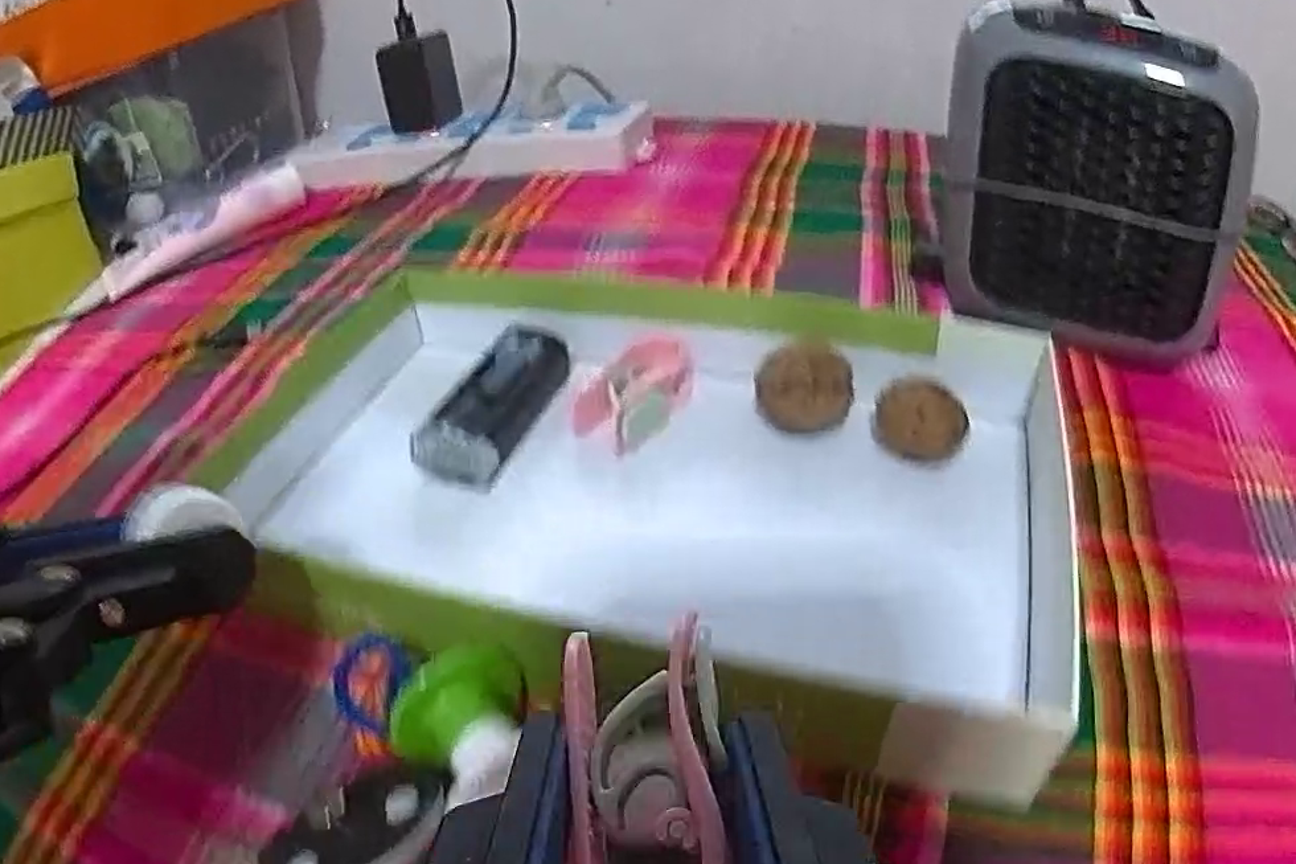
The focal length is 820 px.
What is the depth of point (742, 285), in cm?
33.1
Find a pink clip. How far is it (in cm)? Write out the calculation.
Location: (642, 387)
Endpoints: (596, 431), (688, 351)
Apparent size = √((688 - 596)² + (431 - 351)²) = 122 px
Actual size ≈ 4.0 cm
Depth = focal length · actual size / apparent size = 820 · 4.0 / 122 = 26.9 cm
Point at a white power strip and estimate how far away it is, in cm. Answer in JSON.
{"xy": [597, 136], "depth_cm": 43.8}
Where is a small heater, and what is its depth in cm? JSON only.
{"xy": [1096, 166], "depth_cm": 22.8}
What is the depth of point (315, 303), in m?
0.366
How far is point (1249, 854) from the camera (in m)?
0.140
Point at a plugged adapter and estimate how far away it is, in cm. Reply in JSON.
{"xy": [421, 89], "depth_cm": 46.1}
